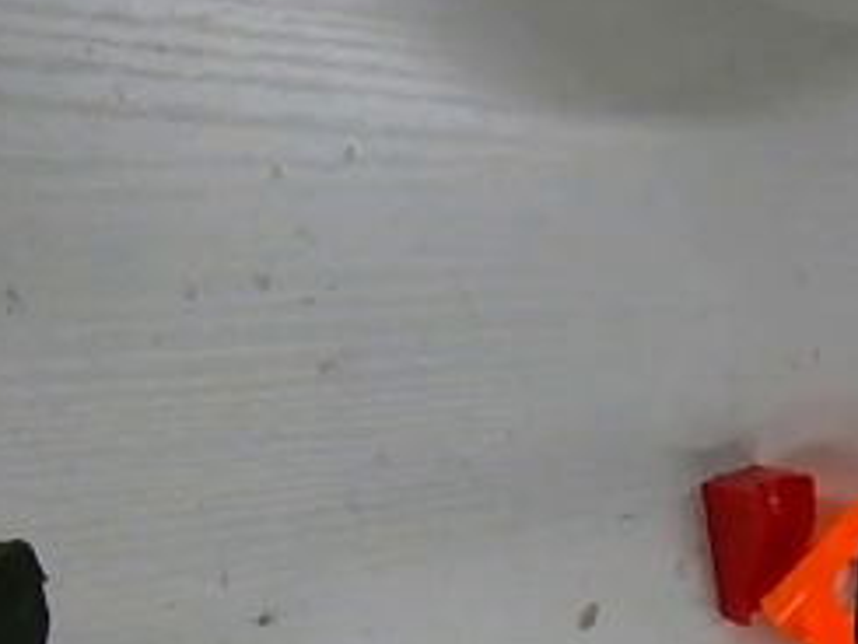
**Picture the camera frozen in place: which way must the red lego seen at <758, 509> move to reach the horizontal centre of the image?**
left

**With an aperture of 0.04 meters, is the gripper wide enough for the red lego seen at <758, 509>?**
Yes

